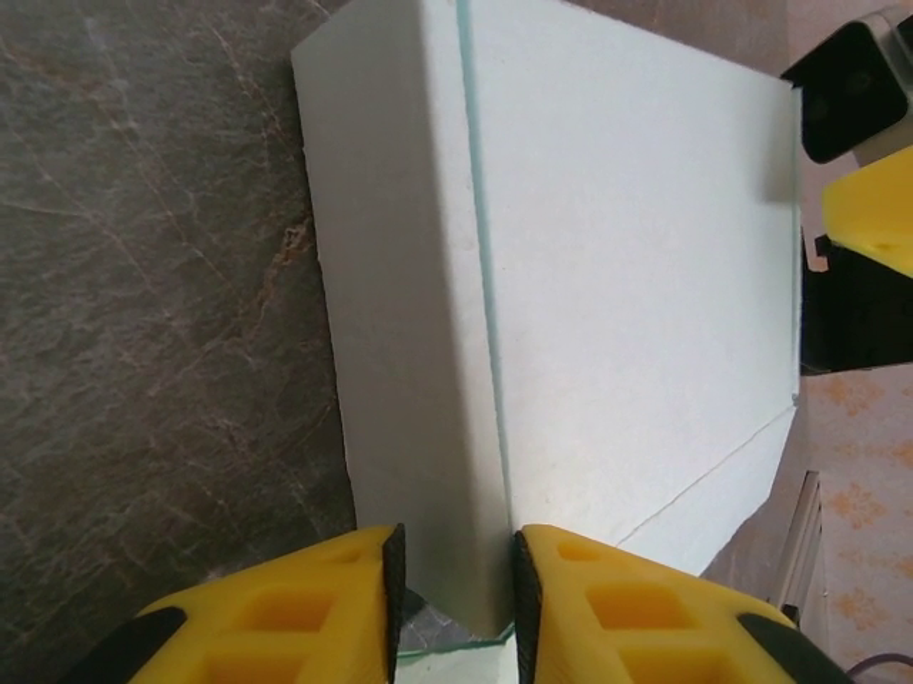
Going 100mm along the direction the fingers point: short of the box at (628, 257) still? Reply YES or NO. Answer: NO.
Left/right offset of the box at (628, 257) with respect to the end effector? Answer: Should be 35mm right.
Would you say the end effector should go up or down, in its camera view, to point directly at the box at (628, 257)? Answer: Camera frame says up.
